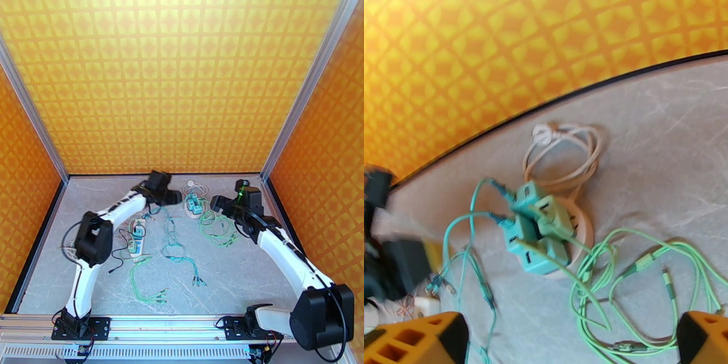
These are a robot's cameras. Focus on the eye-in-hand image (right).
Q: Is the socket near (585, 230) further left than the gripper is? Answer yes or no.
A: No.
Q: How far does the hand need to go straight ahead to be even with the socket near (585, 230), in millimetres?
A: Around 186 mm.
